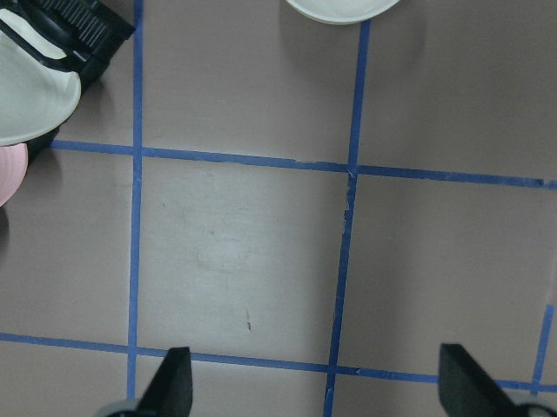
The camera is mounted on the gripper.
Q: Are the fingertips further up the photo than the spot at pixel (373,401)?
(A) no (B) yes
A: (B)
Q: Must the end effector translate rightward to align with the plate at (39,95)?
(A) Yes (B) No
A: (B)
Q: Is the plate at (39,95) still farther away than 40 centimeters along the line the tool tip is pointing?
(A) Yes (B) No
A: (B)
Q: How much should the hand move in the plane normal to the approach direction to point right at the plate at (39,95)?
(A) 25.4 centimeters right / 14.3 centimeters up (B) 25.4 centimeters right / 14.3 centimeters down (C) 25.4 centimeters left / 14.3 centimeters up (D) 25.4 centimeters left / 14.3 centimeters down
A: (C)
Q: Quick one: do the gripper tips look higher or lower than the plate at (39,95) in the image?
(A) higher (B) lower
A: (B)
